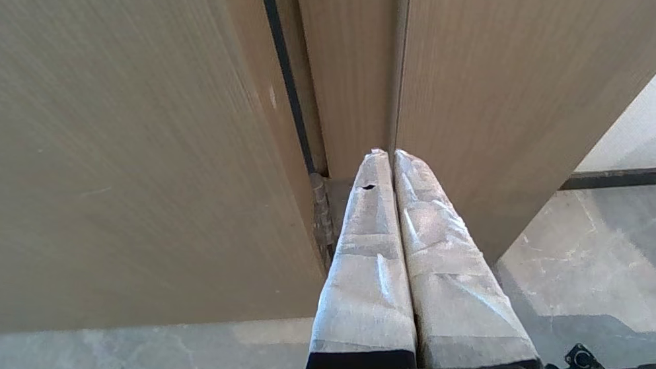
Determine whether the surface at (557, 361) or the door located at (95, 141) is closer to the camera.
the door located at (95, 141)
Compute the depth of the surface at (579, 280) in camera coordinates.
67.8 cm
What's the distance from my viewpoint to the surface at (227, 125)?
22.8 cm
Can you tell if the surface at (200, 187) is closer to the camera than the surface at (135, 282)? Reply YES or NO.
YES
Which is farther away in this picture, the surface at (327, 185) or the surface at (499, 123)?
the surface at (327, 185)
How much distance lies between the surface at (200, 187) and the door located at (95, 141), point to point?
6.8 cm
